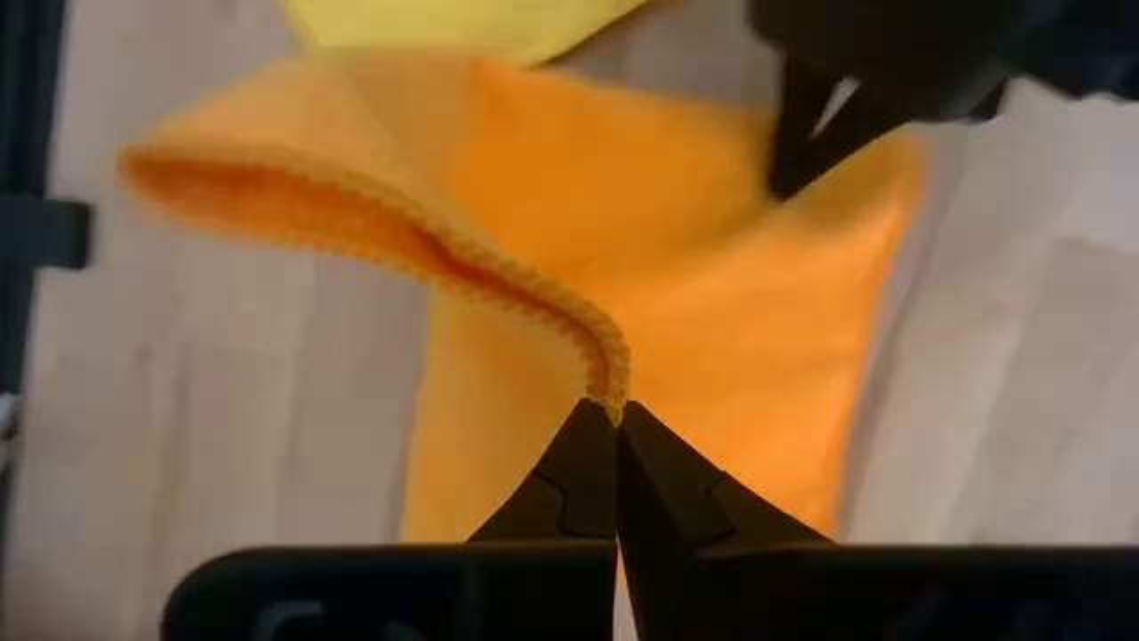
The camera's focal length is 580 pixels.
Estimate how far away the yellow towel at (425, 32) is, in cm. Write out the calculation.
Physical span ≈ 10.6 cm
Opposite edges: (301, 32), (593, 32)
Span in pixels = 593 - 301 = 292 px
Distance from the camera = focal length * physical span / span in pixels = 580 * 10.6 / 292 = 21.1 cm
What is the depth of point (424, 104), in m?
0.205
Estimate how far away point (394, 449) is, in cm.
23.5
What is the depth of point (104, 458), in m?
0.232
